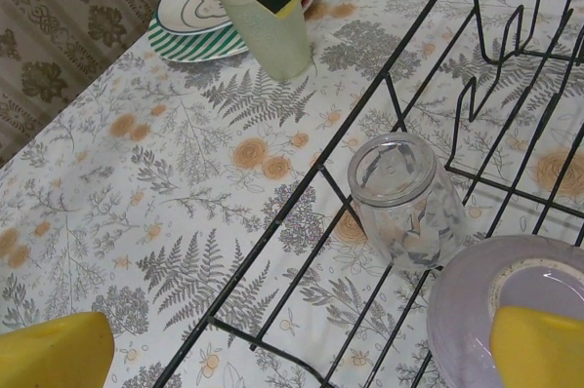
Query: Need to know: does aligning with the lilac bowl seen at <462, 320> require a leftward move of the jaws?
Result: No
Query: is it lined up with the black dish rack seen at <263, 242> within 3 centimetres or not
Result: No
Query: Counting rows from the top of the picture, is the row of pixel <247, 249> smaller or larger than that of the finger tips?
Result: Smaller
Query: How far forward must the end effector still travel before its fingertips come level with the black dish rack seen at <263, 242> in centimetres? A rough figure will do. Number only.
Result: 12
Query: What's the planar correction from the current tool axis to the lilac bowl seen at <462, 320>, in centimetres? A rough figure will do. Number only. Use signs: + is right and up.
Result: (9, -8)
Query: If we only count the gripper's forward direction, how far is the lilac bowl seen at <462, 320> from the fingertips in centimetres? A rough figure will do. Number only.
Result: 8
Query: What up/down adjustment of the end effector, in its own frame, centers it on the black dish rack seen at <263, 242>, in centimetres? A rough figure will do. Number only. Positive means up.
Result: -5
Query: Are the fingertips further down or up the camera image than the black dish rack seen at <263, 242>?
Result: Down
